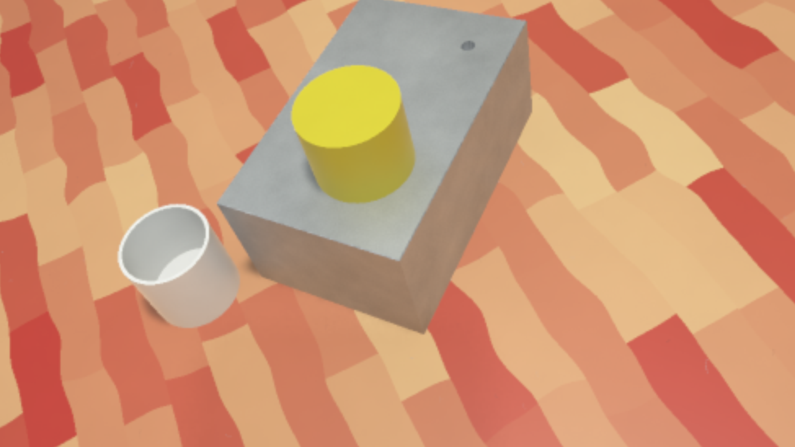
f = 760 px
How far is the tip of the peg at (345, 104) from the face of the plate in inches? 1.6
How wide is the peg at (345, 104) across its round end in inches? 2.0
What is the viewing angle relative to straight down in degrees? 37
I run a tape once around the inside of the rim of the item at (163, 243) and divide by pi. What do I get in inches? 1.8
